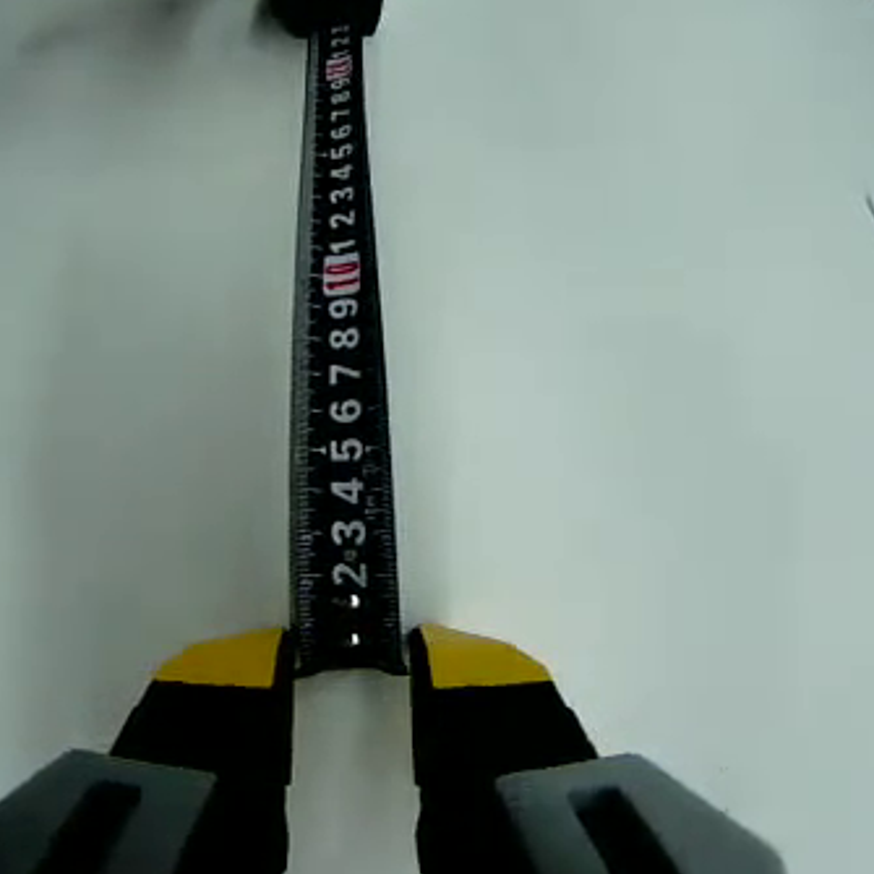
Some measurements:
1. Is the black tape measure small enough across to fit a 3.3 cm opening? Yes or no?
yes
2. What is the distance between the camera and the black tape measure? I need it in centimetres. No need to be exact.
about 11 cm
